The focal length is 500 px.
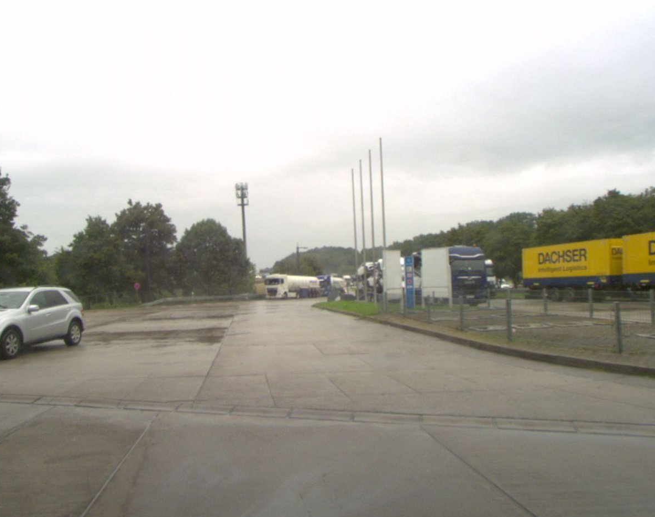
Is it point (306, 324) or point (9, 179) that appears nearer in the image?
point (306, 324)

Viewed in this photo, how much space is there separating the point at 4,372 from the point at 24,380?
1.45m

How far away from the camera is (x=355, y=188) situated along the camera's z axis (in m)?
37.5

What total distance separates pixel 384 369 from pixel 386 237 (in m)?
20.5

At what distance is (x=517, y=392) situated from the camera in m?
7.79

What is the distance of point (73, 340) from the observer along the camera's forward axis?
44.5 ft

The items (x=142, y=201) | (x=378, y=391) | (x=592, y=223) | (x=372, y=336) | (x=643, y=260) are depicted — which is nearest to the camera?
(x=378, y=391)

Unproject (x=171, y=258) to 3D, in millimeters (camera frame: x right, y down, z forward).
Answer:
(-18742, 42, 57664)

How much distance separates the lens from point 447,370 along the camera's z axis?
9.73 m

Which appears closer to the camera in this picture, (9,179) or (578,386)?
(578,386)

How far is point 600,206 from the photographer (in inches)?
2378

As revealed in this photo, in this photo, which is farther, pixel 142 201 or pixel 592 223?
pixel 142 201

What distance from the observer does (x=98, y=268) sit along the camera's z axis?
5163cm

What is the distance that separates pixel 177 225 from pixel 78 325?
49.5m

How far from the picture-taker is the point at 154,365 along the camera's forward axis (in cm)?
1062

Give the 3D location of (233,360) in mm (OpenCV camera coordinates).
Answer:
(-2197, 2317, 11153)

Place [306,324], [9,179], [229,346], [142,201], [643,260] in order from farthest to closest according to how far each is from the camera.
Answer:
[142,201]
[9,179]
[643,260]
[306,324]
[229,346]

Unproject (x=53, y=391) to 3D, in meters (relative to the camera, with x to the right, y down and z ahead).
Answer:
(-4.61, 2.23, 7.76)

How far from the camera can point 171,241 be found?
2348 inches

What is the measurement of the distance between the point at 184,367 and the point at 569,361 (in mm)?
7384

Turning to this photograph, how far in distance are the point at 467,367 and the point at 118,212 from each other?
58.6 m

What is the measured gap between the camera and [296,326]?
67.1 feet

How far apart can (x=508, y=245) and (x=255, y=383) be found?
65446 millimetres
